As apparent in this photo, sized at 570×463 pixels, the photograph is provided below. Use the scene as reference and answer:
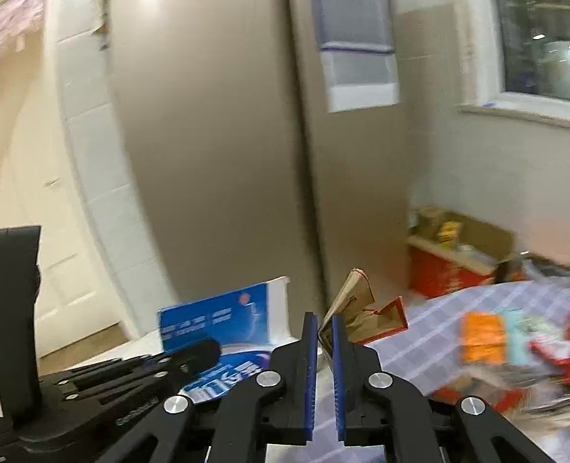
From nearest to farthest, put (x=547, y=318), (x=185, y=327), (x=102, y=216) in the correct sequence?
1. (x=185, y=327)
2. (x=547, y=318)
3. (x=102, y=216)

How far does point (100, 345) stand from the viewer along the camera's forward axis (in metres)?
1.398

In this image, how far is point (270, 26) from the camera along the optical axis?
621 mm

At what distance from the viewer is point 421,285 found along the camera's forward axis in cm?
134.4

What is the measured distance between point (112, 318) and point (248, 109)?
5.049 feet

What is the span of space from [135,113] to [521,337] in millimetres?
787

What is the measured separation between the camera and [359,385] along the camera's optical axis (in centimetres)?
7.4

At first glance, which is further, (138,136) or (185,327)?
(138,136)

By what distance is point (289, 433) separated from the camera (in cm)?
6.3

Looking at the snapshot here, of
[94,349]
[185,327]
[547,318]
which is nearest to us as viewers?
[185,327]

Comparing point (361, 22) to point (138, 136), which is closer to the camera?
point (138, 136)

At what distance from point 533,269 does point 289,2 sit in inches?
46.86

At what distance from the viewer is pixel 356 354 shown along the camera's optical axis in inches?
3.52

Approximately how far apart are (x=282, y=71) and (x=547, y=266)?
1.123 m

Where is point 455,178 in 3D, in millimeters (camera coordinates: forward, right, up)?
(1225, 794, 262)

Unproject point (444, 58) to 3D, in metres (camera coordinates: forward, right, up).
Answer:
(1.032, 0.678, 0.798)

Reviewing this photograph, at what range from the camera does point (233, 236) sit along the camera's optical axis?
75.9 cm

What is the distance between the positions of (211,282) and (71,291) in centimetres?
126.0

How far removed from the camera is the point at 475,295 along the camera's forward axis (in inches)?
14.31

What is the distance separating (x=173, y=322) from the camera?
167 millimetres

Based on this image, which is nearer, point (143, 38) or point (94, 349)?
point (143, 38)

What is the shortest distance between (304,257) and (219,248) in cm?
27.1

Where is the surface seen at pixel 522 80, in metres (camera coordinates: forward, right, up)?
(0.857, 0.994, 0.689)
